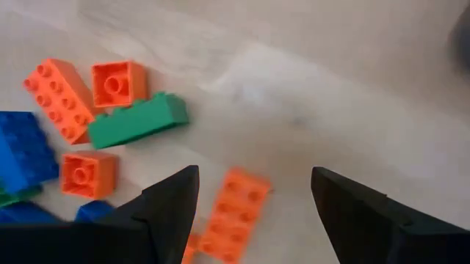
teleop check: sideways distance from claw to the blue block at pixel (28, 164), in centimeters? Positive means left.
+17.5

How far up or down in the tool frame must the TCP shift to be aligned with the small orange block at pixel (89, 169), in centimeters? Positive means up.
-3.4

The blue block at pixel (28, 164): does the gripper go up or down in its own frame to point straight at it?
down

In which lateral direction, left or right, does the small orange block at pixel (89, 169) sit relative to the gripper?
left

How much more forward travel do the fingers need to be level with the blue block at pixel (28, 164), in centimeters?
6.8

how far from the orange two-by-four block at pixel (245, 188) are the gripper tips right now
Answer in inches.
2.3

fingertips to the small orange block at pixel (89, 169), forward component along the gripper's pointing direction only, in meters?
0.063

